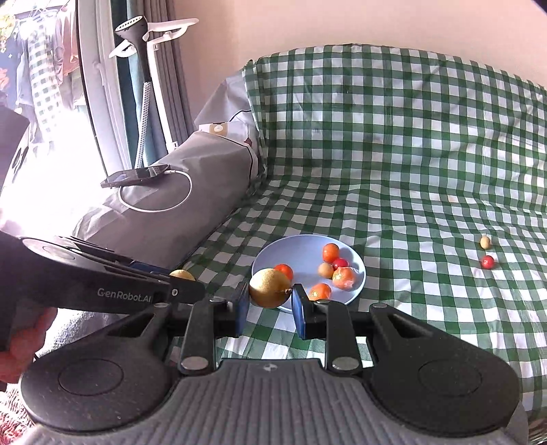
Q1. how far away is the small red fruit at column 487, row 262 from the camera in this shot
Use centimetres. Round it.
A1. 38

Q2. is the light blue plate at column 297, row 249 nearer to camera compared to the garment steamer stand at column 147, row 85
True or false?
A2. True

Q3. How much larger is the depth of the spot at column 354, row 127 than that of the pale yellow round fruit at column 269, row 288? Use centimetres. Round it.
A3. 52

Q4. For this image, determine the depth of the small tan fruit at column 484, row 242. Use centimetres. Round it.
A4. 42

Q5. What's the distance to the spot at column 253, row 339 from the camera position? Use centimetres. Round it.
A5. 34

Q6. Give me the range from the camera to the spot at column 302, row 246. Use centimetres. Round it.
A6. 49

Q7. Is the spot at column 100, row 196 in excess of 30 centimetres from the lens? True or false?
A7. True

